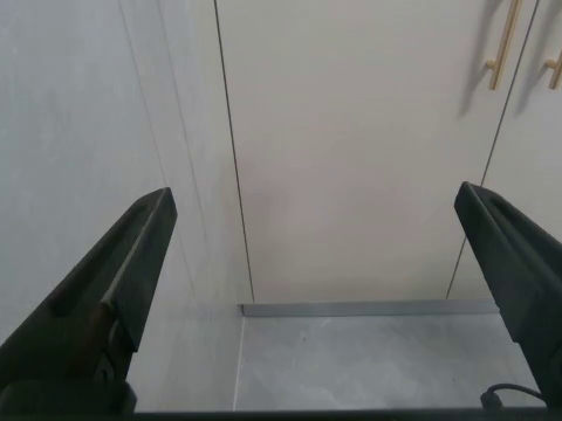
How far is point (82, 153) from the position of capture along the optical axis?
212mm

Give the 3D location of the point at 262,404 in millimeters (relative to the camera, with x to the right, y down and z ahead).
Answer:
(-34, 370, 722)

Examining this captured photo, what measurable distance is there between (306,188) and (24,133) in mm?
419

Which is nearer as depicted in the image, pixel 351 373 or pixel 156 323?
pixel 156 323

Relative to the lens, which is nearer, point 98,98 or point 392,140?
point 98,98

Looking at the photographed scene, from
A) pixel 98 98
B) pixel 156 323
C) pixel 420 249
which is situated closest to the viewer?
pixel 98 98

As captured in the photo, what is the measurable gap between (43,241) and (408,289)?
0.637 m

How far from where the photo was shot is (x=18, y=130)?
16.6cm

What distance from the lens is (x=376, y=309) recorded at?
2.708 ft

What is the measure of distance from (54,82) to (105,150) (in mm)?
53

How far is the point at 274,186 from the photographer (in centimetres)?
55.8

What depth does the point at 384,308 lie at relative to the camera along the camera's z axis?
0.824 metres

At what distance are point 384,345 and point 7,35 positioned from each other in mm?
809

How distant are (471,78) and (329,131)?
0.602ft

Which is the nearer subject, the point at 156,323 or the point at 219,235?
the point at 156,323

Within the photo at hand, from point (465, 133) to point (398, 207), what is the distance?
0.142m

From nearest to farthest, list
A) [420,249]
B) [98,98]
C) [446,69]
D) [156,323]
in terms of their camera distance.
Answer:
1. [98,98]
2. [156,323]
3. [446,69]
4. [420,249]

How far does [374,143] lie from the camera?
514 millimetres

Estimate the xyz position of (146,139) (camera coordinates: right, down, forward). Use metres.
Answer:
(-0.100, -0.054, 0.290)

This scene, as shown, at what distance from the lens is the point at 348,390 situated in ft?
2.421

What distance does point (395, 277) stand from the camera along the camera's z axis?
67.9cm

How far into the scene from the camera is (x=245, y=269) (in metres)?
0.662

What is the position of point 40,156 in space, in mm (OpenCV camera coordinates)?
(-112, -25, 180)
